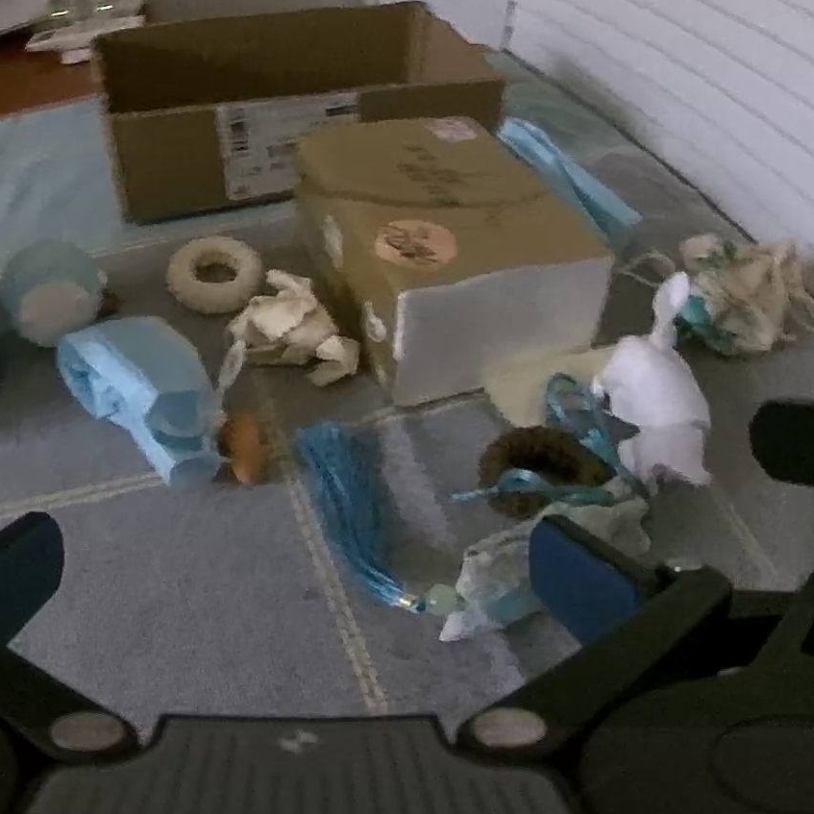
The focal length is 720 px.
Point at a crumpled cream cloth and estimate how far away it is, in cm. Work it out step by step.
Location: (297, 331)
Opposite edges: (250, 300), (354, 375)
Size in the image = √((354 − 250)² + (375 − 300)²) = 128 px
True size ≈ 5.3 cm
Distance from the camera = focal length × true size / size in the image = 720 × 5.3 / 128 = 29.8 cm
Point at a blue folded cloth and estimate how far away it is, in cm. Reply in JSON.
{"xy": [138, 379], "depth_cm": 24.6}
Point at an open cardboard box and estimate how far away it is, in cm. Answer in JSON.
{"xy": [297, 110], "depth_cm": 35.9}
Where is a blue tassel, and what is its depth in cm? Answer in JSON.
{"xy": [350, 513], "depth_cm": 24.5}
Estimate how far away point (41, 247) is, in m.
0.299
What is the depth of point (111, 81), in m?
0.443
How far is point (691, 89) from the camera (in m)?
0.411
